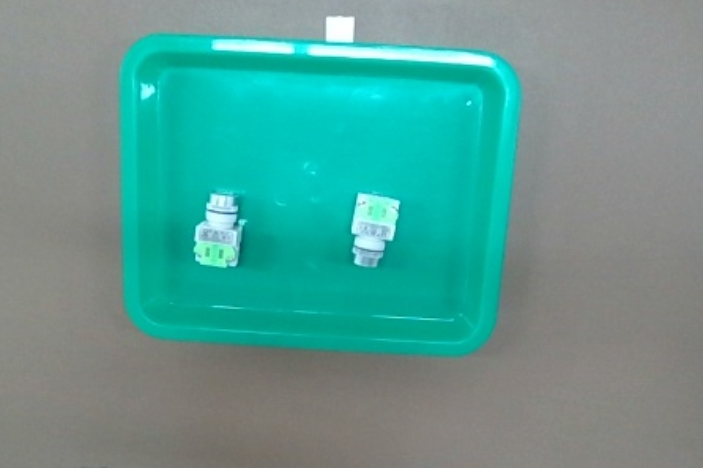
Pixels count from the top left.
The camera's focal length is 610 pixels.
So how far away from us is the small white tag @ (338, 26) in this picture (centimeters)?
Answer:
52.0
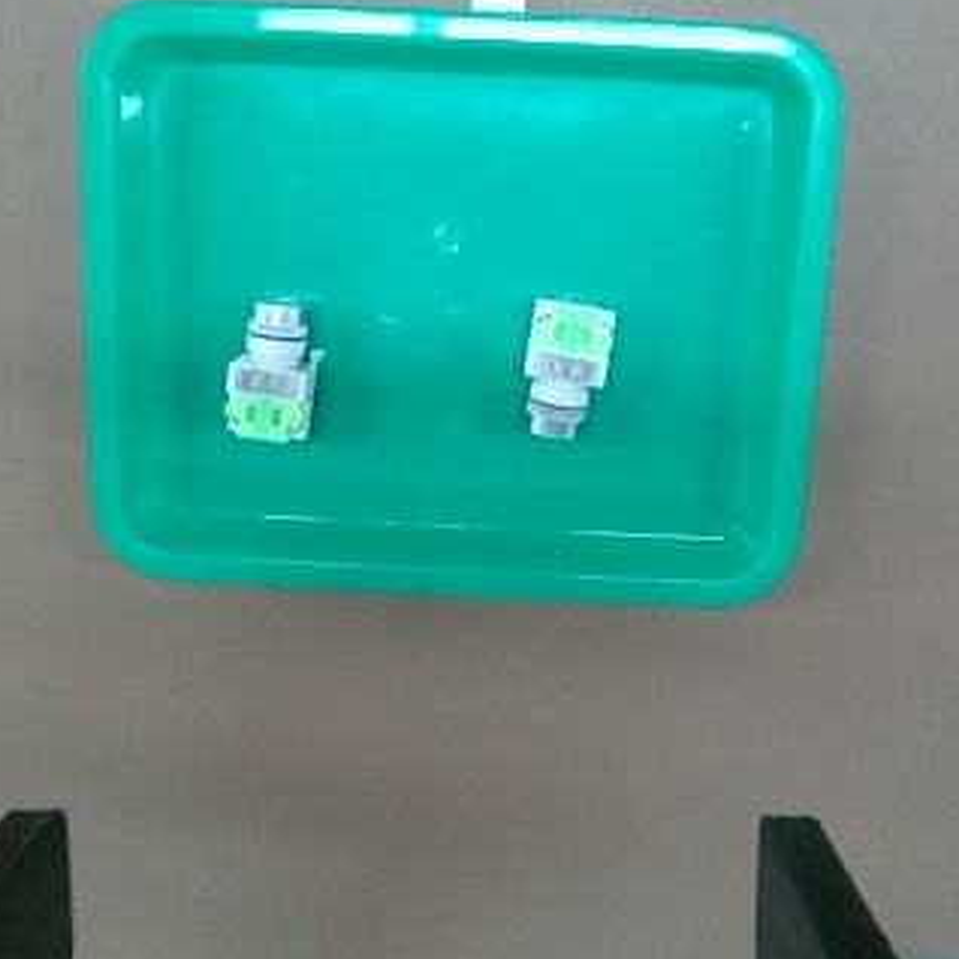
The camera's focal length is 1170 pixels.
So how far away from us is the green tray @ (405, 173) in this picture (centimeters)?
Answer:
54.3
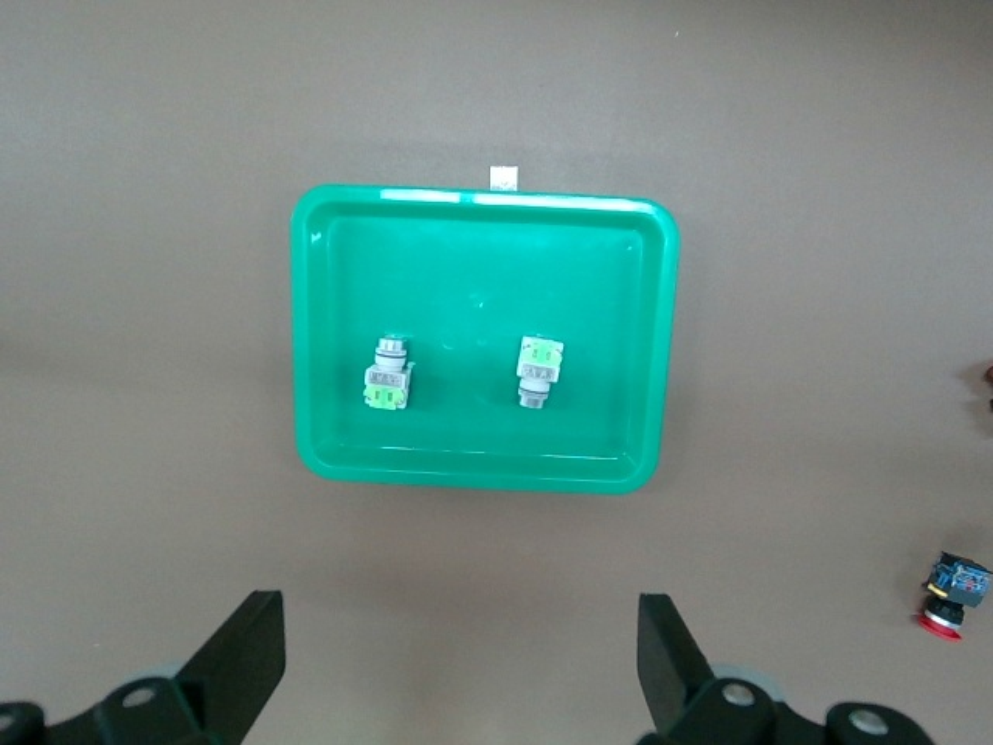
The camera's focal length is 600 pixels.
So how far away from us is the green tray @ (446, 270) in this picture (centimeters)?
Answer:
54.8
